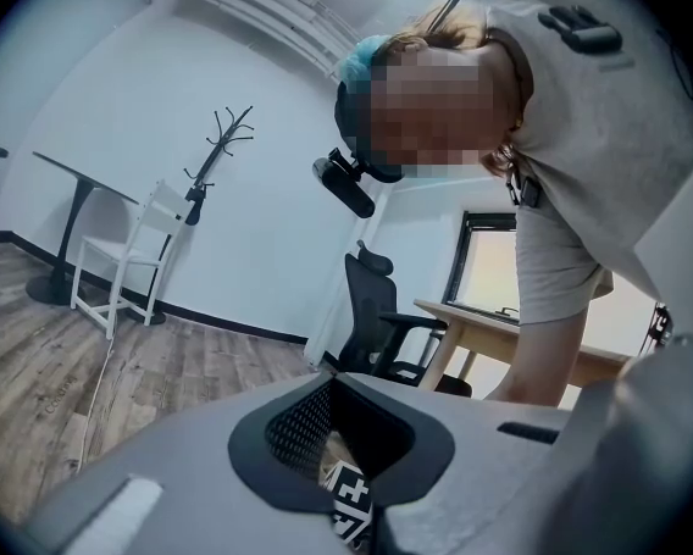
Question: how far between the point at [338, 264] and the point at [483, 372]
A. 3.34 metres
B. 1.68 metres
Answer: B

Question: How much distance separates the camera from the point at [470, 298]?
A. 1.35 metres
B. 2.44 metres
C. 0.75 metres
D. 0.41 metres
Answer: A

Question: closer to camera: the point at [483, 372] or the point at [225, 226]?
A. the point at [483, 372]
B. the point at [225, 226]
Answer: A

